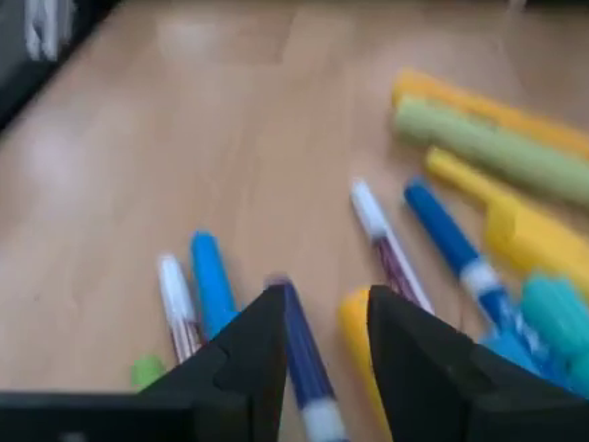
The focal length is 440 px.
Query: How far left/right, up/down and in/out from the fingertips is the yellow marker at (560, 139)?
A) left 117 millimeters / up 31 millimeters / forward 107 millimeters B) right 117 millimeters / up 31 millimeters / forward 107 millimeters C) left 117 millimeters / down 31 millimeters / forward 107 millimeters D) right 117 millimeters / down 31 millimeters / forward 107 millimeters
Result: B) right 117 millimeters / up 31 millimeters / forward 107 millimeters
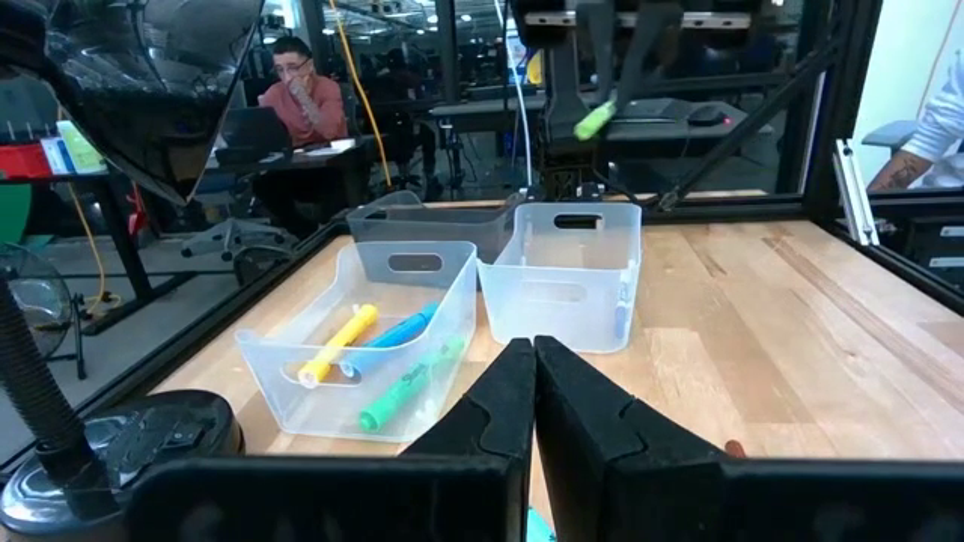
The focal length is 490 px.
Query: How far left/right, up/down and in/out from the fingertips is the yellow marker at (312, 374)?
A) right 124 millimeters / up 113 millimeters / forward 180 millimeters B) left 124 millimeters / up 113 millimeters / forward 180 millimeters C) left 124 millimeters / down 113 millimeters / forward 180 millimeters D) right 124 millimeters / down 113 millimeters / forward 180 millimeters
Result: C) left 124 millimeters / down 113 millimeters / forward 180 millimeters
